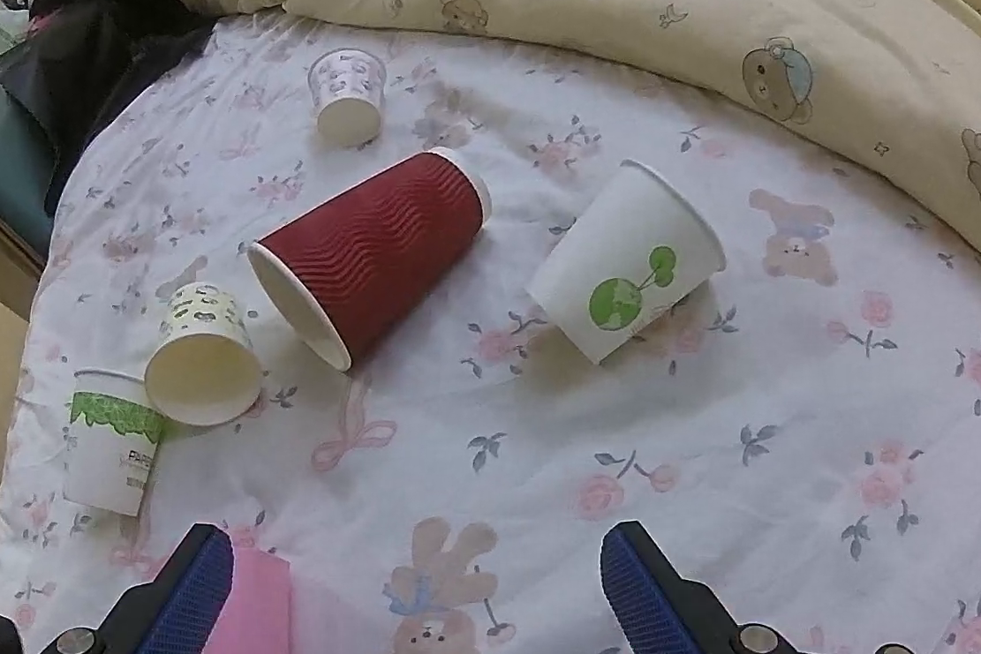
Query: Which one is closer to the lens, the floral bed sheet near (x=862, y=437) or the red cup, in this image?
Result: floral bed sheet
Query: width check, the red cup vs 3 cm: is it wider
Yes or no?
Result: yes
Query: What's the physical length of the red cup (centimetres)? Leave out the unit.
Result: 13.7
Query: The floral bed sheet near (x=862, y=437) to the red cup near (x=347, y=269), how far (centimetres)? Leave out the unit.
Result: 26.1
